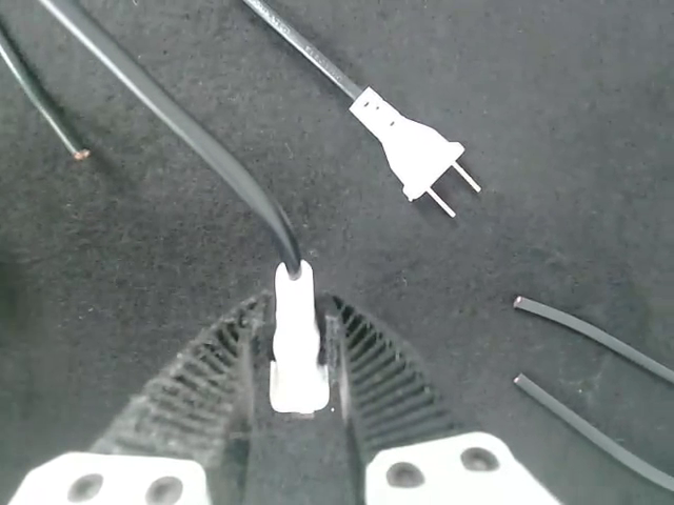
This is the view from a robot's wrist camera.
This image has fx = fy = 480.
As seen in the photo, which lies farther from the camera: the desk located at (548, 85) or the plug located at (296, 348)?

desk

